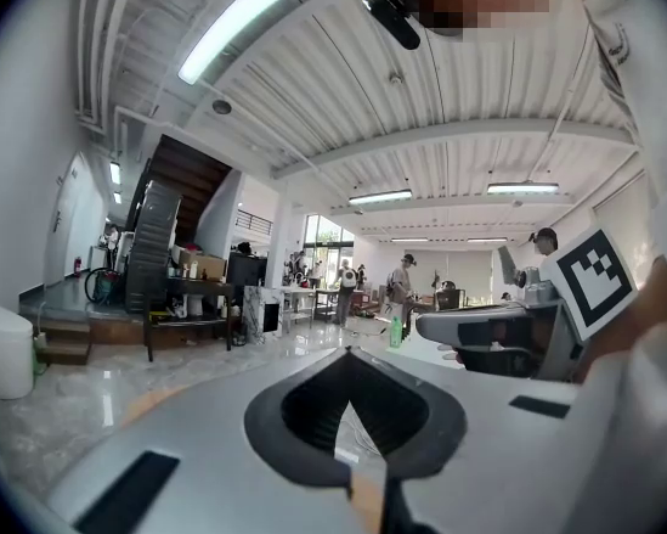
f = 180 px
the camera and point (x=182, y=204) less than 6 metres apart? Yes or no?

Yes

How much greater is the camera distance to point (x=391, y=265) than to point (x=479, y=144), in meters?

3.81 metres

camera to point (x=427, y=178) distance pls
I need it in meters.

2.64 metres

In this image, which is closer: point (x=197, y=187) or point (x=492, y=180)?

Point (x=492, y=180)

